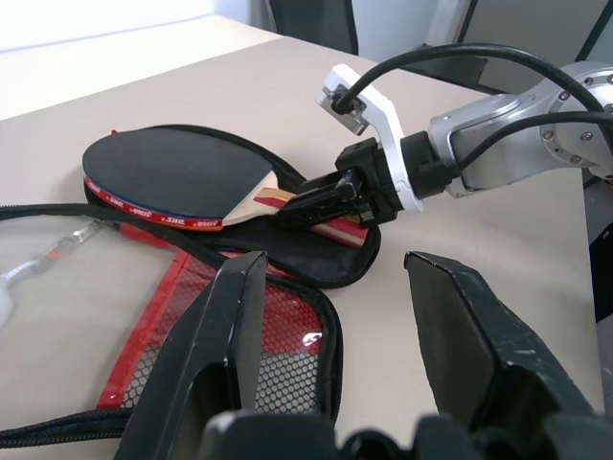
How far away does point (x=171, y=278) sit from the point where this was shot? roughly 257 mm
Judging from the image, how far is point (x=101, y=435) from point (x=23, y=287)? roughly 134 mm
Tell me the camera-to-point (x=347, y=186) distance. roughly 252 mm
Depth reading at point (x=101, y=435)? roughly 175 mm
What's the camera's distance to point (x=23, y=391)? roughly 203 mm
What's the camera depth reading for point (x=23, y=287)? roughly 250 mm
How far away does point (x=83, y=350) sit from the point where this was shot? roughly 225 mm
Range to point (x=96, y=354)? roughly 224 mm
